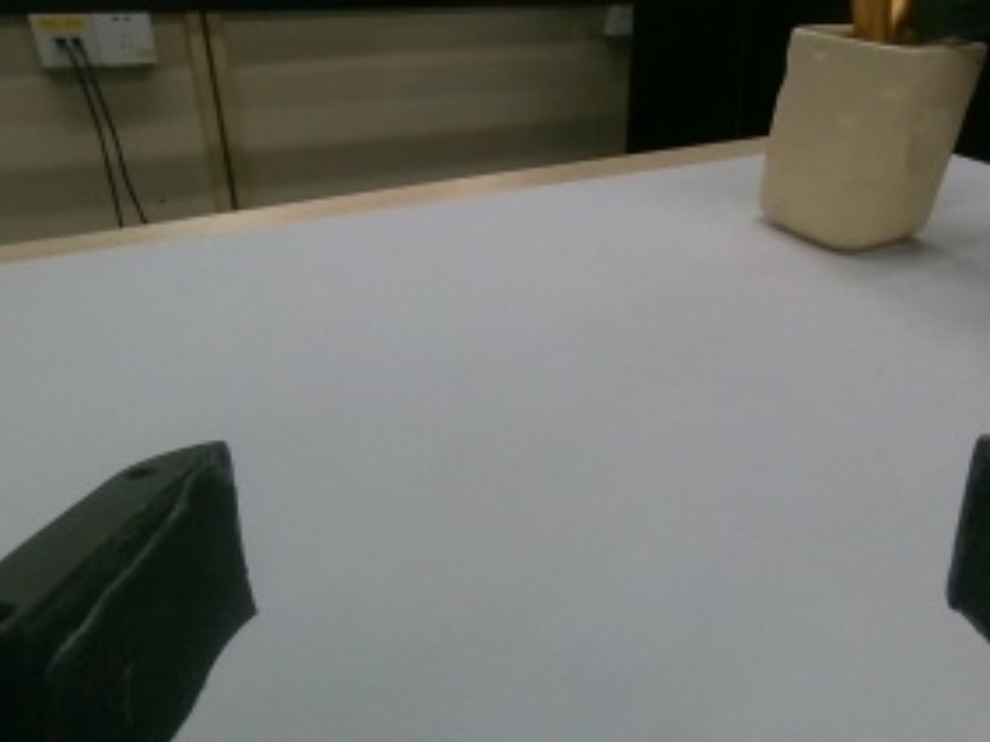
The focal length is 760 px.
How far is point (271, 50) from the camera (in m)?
1.36
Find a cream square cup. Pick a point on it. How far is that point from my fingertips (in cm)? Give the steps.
Where the fingertips would meet: pixel (586, 471), depth: about 11.4 cm
Cream square cup: pixel (872, 96), depth: about 38.6 cm
Ahead = object depth - fingertip depth = 38.6 - 11.4 = 27.2 cm
Right of the fingertips: about 17.0 cm
Down from the fingertips: about -17.4 cm
Straight-line distance = sqrt(ahead^2 + right^2 + down^2) = sqrt(27.2^2 + 17.0^2 + (-17.4)^2) = 36.5 cm
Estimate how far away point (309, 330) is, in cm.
33.2
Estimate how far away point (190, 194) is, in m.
1.40
